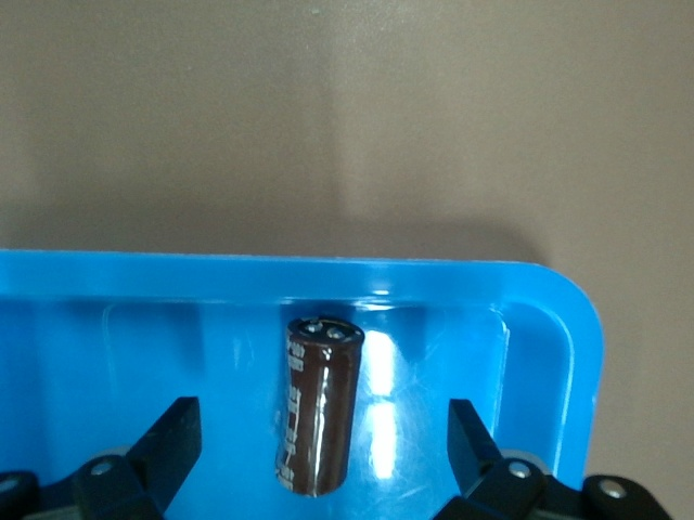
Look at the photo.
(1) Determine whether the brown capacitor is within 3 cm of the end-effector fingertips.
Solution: Yes
